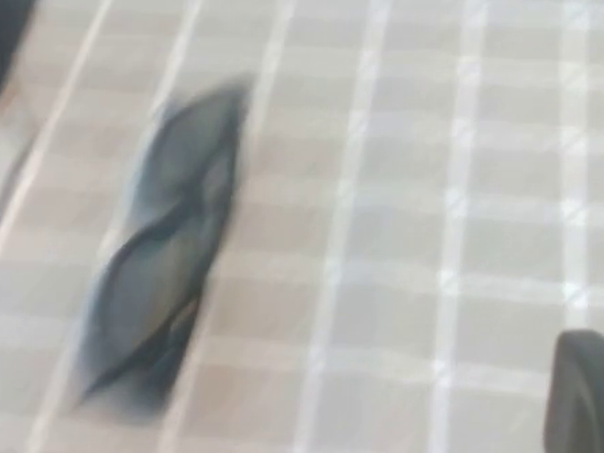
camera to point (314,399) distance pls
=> ~30.6 cm.
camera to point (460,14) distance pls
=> ~44.4 cm.
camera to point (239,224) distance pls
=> ~36.1 cm.
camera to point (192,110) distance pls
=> ~39.8 cm.
